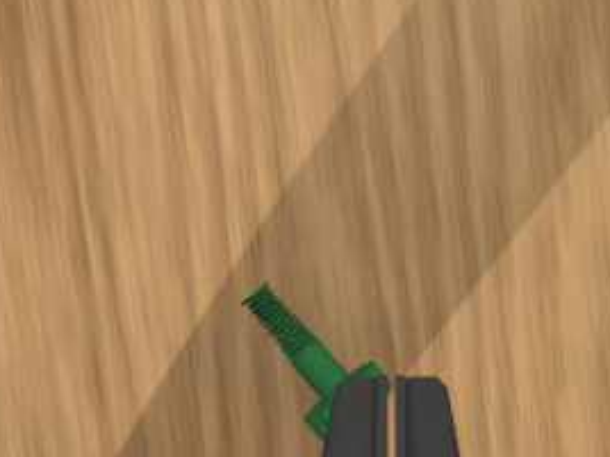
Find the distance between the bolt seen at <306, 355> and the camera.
I'd estimate 42 cm.
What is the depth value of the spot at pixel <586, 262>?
The depth is 46 cm.
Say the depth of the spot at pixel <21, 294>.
Looks like 46 cm.
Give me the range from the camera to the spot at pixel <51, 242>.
46 cm or so.
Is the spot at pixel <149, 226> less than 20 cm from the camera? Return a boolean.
false
